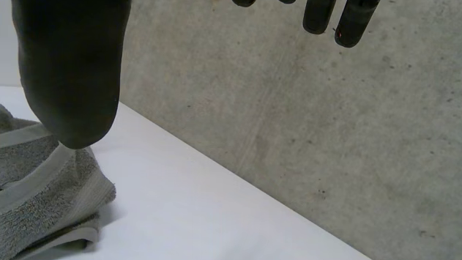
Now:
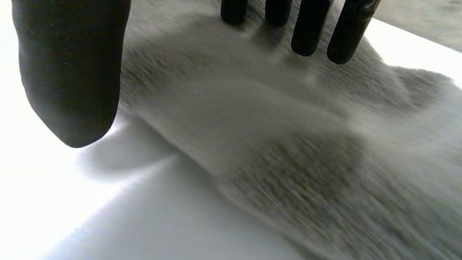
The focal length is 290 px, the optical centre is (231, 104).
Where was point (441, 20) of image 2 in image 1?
[315, 204]
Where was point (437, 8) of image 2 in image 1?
[311, 194]
